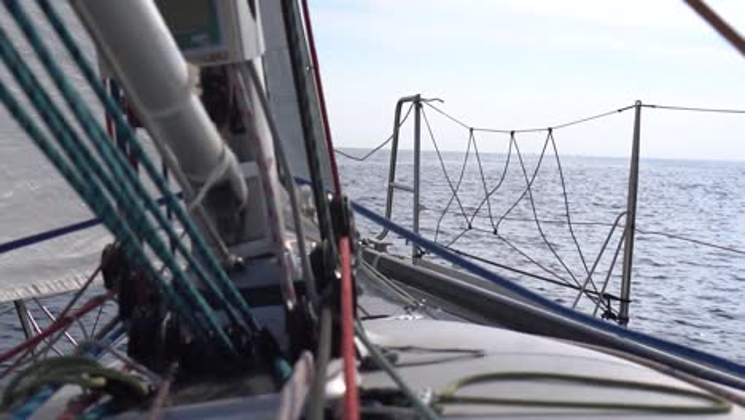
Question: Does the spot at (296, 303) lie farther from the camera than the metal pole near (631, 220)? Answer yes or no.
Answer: no

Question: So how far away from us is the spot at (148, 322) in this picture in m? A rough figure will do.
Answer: roughly 2.1 metres

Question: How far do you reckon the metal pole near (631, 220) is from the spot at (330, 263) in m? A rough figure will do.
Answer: roughly 2.0 metres

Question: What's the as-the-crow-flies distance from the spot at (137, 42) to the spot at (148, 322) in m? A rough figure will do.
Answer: roughly 0.5 metres

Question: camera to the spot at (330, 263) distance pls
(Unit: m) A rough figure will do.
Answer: roughly 2.1 metres

